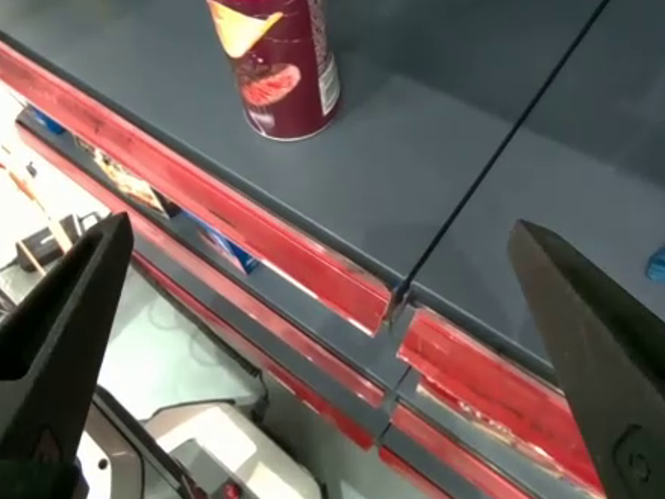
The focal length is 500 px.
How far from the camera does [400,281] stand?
0.925 feet

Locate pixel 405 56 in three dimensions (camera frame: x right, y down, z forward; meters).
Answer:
(0.051, -0.137, 0.354)

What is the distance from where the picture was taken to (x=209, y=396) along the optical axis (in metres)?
1.23

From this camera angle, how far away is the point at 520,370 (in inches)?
10.13

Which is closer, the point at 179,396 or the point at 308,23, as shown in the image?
the point at 308,23

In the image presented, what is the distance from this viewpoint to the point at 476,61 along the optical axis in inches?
13.61

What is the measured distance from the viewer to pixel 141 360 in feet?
4.19

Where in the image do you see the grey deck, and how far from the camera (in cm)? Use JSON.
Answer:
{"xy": [473, 81], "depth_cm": 33.8}

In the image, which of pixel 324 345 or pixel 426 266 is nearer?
pixel 426 266

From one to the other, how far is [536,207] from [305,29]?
0.16 m

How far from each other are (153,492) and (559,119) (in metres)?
0.37

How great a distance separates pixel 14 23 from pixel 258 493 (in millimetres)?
967

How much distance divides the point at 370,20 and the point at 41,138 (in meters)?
0.70

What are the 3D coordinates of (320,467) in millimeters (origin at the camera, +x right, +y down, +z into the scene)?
(-31, 523, 1178)

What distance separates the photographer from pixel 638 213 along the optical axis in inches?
11.26

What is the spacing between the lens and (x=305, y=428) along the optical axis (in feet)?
3.96

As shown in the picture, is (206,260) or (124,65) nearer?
(124,65)

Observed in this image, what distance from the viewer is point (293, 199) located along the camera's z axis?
31.3 centimetres
